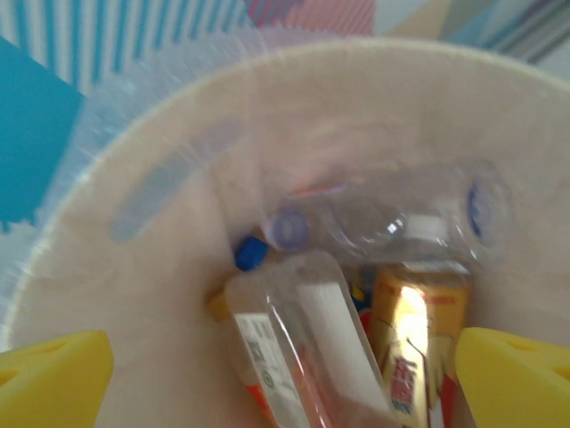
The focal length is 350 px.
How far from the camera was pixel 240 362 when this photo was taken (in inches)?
11.21

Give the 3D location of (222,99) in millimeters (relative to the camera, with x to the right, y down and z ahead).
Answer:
(-24, -48, 145)

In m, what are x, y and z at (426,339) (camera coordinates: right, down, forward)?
(0.096, 0.081, 0.227)

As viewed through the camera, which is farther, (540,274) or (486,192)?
(540,274)

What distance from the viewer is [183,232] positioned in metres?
0.214

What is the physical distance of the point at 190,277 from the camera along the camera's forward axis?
0.248 m

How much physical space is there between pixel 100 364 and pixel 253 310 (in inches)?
5.34

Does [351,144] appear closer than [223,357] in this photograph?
Yes

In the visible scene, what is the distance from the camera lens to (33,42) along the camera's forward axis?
0.420 ft

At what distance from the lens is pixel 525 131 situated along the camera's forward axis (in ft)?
0.454

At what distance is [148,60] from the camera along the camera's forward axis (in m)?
0.146

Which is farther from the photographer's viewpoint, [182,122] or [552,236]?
[552,236]

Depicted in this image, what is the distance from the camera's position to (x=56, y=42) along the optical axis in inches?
5.22

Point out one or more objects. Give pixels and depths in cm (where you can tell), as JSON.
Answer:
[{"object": "yellow-label bottle", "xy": [415, 344], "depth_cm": 22.9}, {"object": "white-label bottle", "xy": [303, 348]}, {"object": "clear bottle", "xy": [392, 219]}]

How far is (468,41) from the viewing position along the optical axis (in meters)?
0.403

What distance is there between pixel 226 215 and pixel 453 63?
16.1 centimetres

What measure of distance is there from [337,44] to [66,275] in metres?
0.147

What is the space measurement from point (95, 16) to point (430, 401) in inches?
10.96
